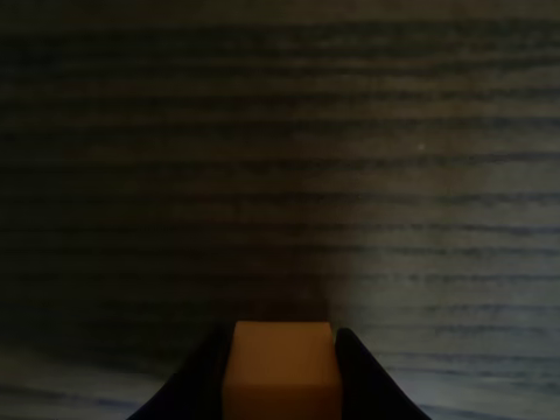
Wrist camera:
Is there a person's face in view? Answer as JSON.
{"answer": "no"}

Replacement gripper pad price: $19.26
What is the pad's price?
$19.26

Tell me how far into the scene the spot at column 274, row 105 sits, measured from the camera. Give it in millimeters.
I'd say 95 mm.

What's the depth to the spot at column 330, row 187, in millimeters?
Roughly 100 mm from the viewpoint.

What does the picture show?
An orange block sits between two dark gripper fingers over a dark, wood-grained surface in dim light.

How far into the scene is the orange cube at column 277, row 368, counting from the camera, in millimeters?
Estimated at 82 mm.

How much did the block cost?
Can't tell from the photo.

